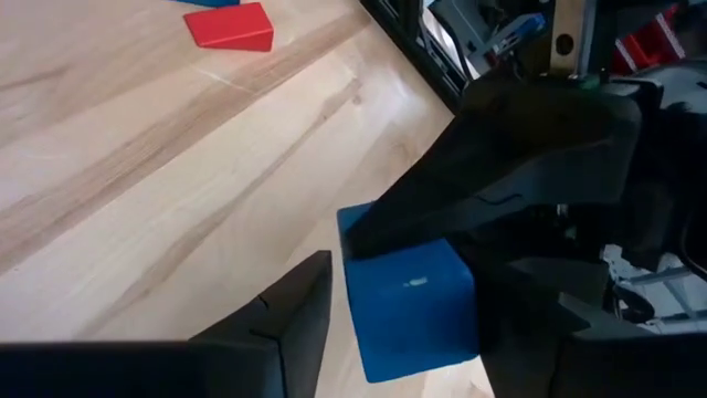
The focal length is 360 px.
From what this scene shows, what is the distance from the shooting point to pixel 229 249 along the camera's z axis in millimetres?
216

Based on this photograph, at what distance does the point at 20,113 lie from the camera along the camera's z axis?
0.175 meters

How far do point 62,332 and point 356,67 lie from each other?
1.083ft

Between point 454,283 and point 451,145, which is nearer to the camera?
point 454,283

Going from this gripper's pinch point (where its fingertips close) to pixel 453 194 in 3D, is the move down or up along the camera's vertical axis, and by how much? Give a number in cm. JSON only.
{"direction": "up", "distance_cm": 2.1}

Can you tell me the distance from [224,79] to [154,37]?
51mm

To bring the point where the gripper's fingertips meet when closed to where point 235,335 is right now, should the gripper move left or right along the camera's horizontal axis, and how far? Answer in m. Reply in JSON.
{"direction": "left", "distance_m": 0.030}

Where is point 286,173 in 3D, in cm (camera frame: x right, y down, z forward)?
(-5.2, -2.1, 26.7)

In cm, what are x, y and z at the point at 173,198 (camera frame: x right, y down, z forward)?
(-10.6, -0.2, 20.7)

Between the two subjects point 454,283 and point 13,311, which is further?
point 13,311

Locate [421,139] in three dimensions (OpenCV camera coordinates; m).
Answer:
(0.074, -0.070, 0.410)

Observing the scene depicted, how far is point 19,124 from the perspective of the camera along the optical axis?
17.3 centimetres

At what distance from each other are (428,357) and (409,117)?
13.99 inches

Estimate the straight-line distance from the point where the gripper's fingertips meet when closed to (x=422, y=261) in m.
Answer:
0.018

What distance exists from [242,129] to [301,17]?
16.9 cm

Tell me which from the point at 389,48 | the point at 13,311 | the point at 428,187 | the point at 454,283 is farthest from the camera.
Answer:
the point at 389,48

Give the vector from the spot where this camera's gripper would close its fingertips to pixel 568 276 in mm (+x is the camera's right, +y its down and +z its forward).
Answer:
(60, 7, 10)

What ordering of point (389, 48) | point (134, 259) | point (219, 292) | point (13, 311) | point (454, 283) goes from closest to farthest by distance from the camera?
1. point (454, 283)
2. point (13, 311)
3. point (134, 259)
4. point (219, 292)
5. point (389, 48)

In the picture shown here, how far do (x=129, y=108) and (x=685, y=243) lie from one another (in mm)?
268

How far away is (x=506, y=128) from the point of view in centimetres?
11.5

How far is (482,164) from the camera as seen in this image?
108mm

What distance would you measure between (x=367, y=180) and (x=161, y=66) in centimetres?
17.8

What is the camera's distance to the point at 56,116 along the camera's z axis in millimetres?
184

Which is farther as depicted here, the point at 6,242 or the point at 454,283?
the point at 6,242

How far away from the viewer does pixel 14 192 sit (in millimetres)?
162

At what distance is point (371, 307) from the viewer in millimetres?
85

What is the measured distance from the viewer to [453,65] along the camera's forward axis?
50.9 cm
